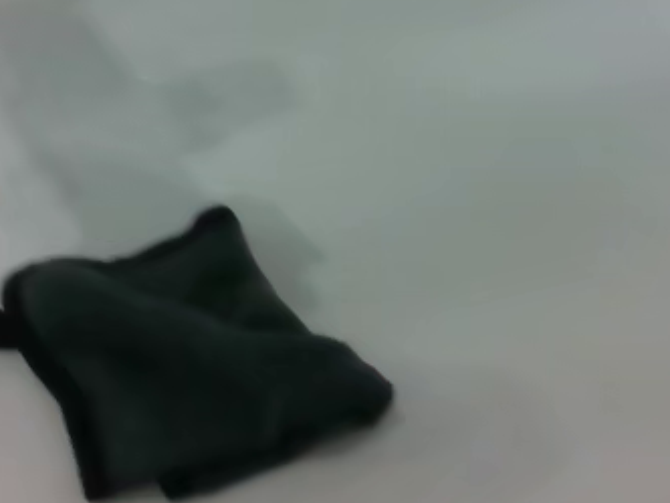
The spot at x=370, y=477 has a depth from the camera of 38.9 centimetres.
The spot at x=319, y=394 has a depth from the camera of 38.8 centimetres.
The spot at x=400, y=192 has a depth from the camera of 50.7 centimetres.
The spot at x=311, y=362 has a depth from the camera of 39.2 centimetres.
